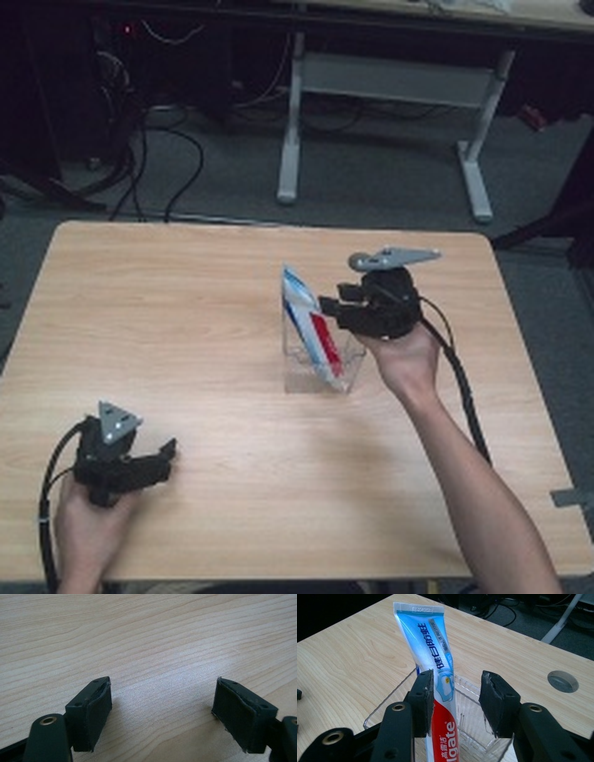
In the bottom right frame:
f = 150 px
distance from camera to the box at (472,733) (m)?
0.211
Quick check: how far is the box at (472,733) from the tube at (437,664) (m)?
0.128
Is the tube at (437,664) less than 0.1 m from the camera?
no
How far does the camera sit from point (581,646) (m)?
1.195
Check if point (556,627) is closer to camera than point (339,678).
no
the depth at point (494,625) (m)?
0.380
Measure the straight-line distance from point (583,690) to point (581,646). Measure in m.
1.288
